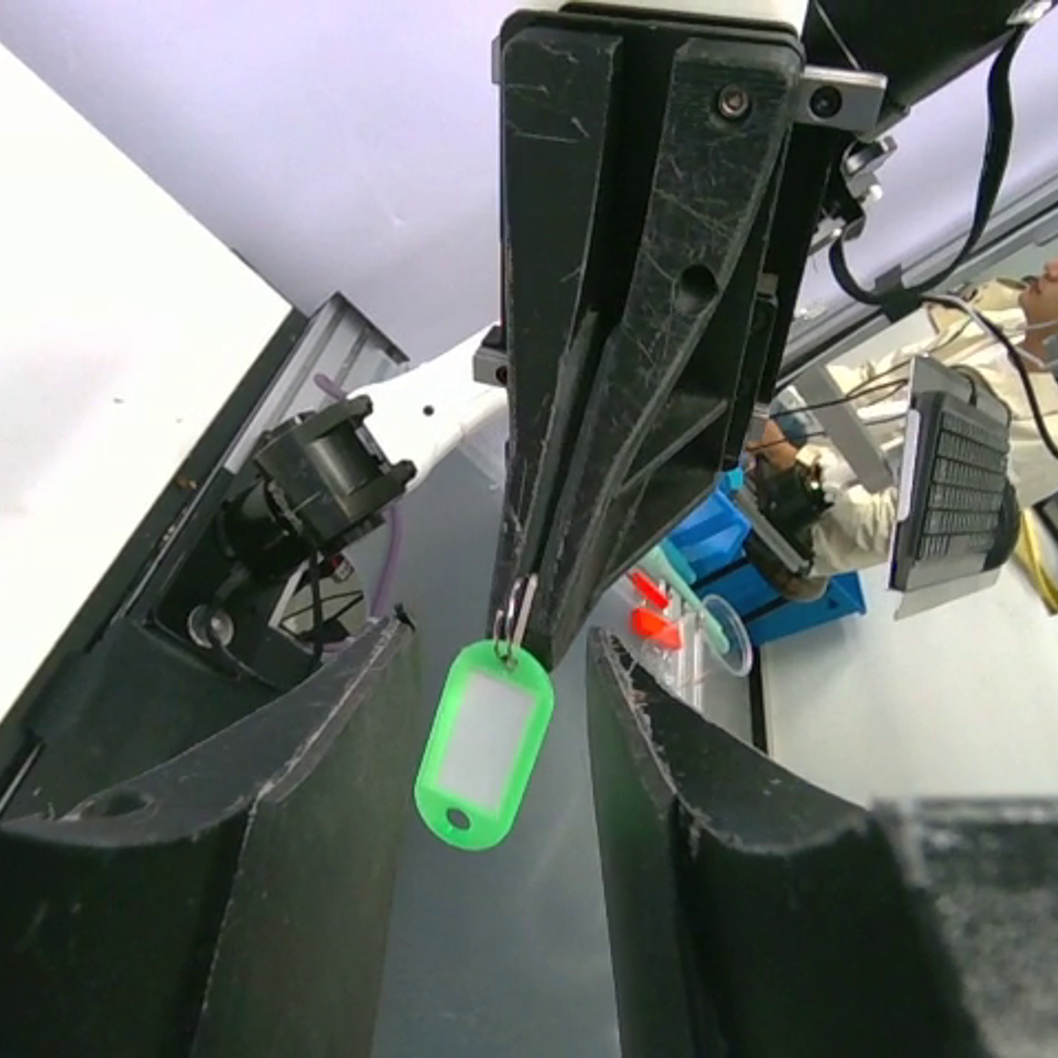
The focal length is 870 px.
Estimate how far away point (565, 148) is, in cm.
16.7
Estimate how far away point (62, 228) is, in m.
0.607
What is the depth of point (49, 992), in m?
0.044
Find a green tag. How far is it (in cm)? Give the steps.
Position in the image: (494, 706)
Endpoints: (450, 842), (515, 648)
Size in the image = sqrt((515 - 450)**2 + (842 - 648)**2) = 205 px
True size ~ 4.2 cm
Depth = focal length * true size / size in the image = 870 * 4.2 / 205 = 17.8 cm
